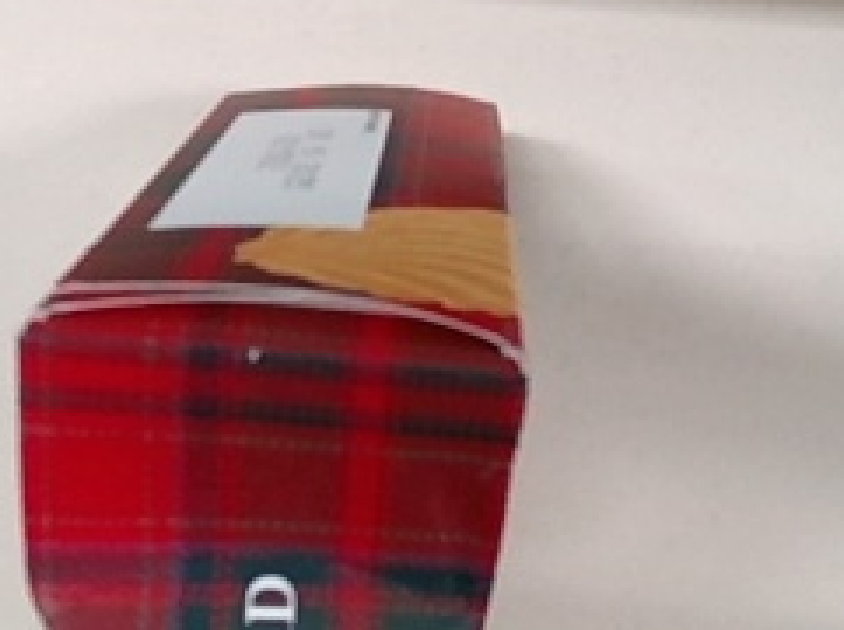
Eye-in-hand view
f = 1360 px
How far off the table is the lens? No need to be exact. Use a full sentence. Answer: The lens's height over the table is 232 mm.
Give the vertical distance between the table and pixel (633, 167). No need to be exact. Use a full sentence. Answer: Relative to the table, the height of pixel (633, 167) is 0 mm.
